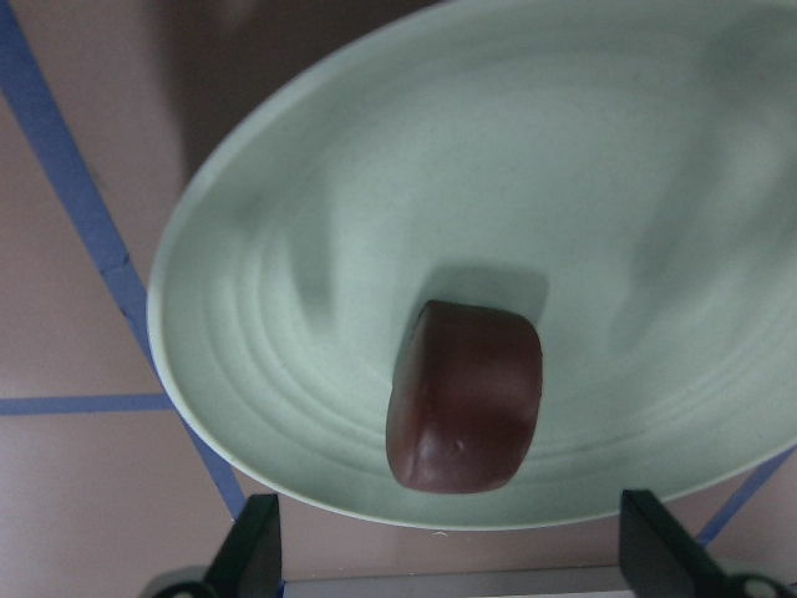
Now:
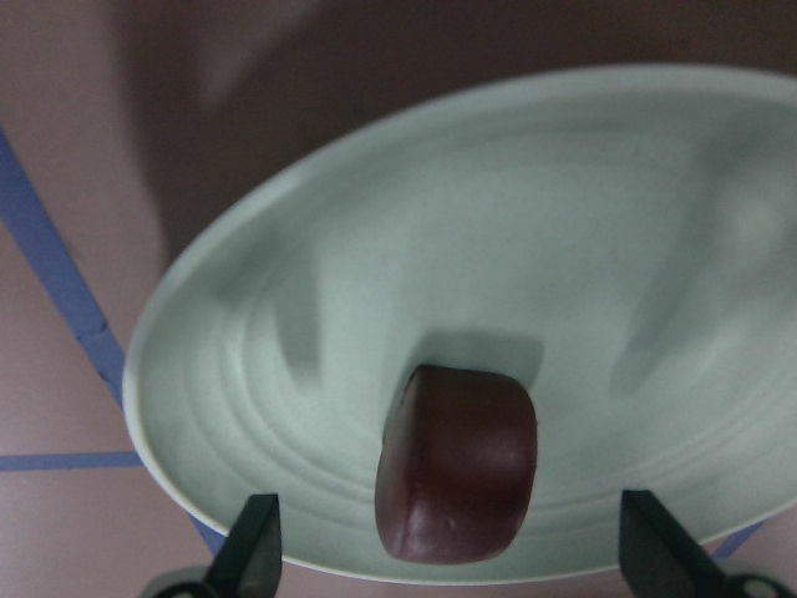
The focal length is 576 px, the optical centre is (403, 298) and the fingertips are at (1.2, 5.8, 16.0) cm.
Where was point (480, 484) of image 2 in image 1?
[487, 411]
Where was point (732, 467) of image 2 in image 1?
[734, 410]
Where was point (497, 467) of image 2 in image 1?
[504, 397]
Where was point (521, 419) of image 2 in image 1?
[528, 352]
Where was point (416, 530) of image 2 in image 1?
[426, 452]
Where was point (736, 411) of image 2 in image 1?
[738, 352]
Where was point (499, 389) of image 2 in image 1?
[507, 324]
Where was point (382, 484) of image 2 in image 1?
[393, 414]
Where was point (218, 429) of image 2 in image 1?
[235, 364]
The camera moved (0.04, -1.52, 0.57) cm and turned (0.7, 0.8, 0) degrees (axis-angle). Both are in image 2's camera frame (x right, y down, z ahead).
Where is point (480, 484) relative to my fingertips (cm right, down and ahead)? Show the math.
In image 1: (487, 411)
Lens distortion: small
With the camera's turn undone = (487, 411) rotated by (-0.7, -0.8, 0) degrees = (479, 418)
Parallax in y = 418 - 484 = -66 px
Pixels from centre = 418 - 298 = 120 px
Depth = (focal length * move down - pixels from centre * move ahead) / parallax = (576 * (-1.52) - 120 * 0.57) / (-66) = (-875.52 - 68.4) / (-66) = -943.92 / (-66) = 14.3 cm
Right of the camera = (x - centre x) * depth / focal length = (480 - 403) * 14.3 / 576 = 1.9 cm
Down from the camera = (y - centre y) * depth / focal length = (484 - 298) * 14.3 / 576 = 4.6 cm
Offset = (right, down, depth) - fingertips = (1.9, 4.6, 14.3) - (1.2, 5.8, 16.0) = (0.7, -1.2, -1.7) cm
Would the fingertips close on that exact spot? maybe
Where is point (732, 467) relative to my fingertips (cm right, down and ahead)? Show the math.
In image 1: (734, 410)
Lens distortion: small
With the camera's turn undone = (734, 410) rotated by (-0.7, -0.8, 0) degrees = (724, 416)
Parallax in y = 416 - 467 = -51 px
Pixels from centre = 416 - 298 = 118 px
Depth = (focal length * move down - pixels from centre * move ahead) / parallax = (576 * (-1.52) - 118 * 0.57) / (-51) = (-875.52 - 67.26) / (-51) = -942.78 / (-51) = 18.5 cm
Right of the camera = (x - centre x) * depth / focal length = (732 - 403) * 18.5 / 576 = 10.6 cm
Down from the camera = (y - centre y) * depth / focal length = (467 - 298) * 18.5 / 576 = 5.4 cm
Offset = (right, down, depth) - fingertips = (10.6, 5.4, 18.5) - (1.2, 5.8, 16.0) = (9.4, -0.4, 2.5) cm
Would the fingertips close on that exact spot? no
